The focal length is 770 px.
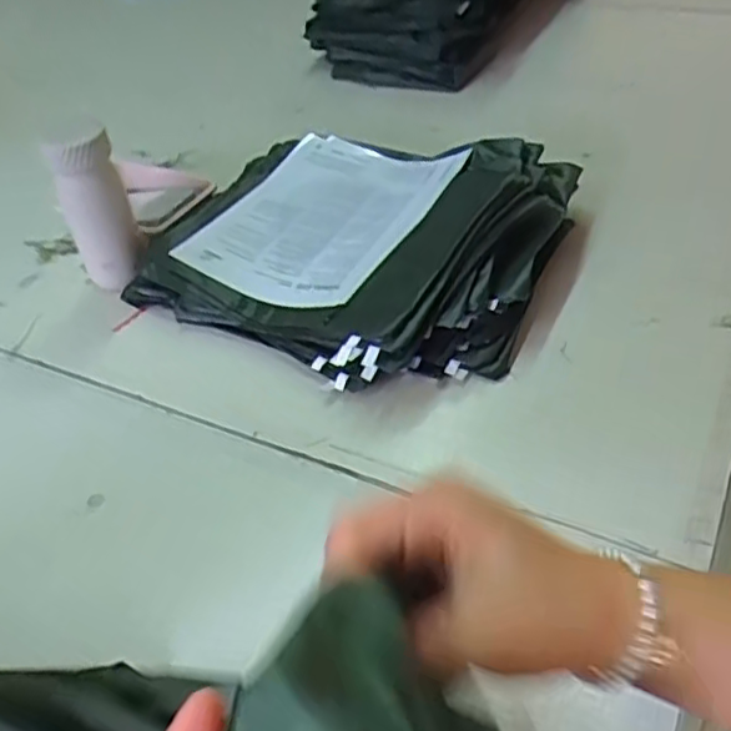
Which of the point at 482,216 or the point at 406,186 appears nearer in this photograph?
the point at 482,216

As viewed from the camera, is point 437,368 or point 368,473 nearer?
point 368,473

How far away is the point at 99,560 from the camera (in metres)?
0.613

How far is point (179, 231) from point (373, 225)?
0.224 meters

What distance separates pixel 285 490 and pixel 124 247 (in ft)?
1.175

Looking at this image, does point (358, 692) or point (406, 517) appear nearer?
point (358, 692)

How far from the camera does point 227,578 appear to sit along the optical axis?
0.591 metres

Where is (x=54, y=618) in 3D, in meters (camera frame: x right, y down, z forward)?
(-0.235, 0.191, 0.584)

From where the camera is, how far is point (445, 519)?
26.4 cm

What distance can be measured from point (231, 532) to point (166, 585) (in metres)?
0.063

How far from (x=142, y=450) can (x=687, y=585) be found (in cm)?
50.4

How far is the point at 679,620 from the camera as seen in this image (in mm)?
271

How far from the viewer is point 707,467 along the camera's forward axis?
0.616 m

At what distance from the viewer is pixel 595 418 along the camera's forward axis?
67.9 centimetres

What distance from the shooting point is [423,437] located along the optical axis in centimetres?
66.8

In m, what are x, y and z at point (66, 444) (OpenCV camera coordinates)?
(-0.267, 0.071, 0.692)

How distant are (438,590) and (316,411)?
17.37 inches

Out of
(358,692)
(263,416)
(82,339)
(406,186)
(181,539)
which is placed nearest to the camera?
(358,692)

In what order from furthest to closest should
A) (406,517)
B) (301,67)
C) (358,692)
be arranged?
(301,67) → (406,517) → (358,692)

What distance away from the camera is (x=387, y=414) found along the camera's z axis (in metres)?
0.688

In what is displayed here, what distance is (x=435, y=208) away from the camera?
80.2cm

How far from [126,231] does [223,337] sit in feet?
0.564

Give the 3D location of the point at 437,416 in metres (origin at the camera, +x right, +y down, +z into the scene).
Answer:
(0.064, 0.045, 0.686)
